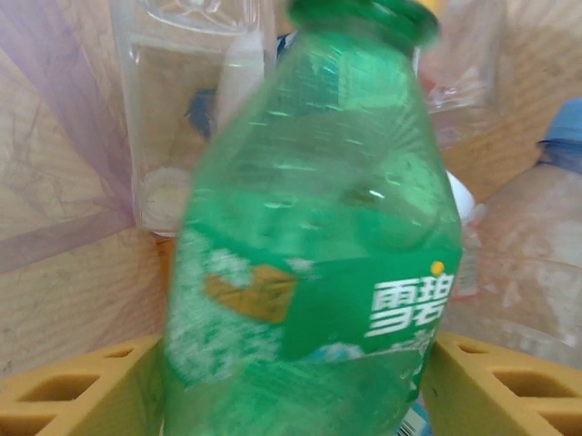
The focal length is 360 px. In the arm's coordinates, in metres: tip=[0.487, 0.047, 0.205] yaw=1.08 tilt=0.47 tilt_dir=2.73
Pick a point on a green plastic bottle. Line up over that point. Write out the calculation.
Green plastic bottle: pixel (309, 255)
Where the gripper would land: (294, 351)
Gap right in the picture ≈ 0.005 m
Gap up in the picture ≈ 0.027 m
Picture right, in the arm's axes = (cos(yaw), sin(yaw)) = (cos(1.08), sin(1.08)) = (0.471, 0.882)
Picture up, in the arm's axes = (-sin(yaw), cos(yaw)) = (-0.882, 0.471)
Move = gap right × picture right + gap up × picture up = 0.005 × (0.471, 0.882) + 0.027 × (-0.882, 0.471) = (-0.021, 0.017) m
Target = tip + move = (0.487, 0.047) + (-0.021, 0.017) = (0.466, 0.064) m
Distance to move = √((-0.021)² + 0.017²) = 0.027 m
Lined up already (within 0.02 m)? 0.027 ≥ 0.02, so no
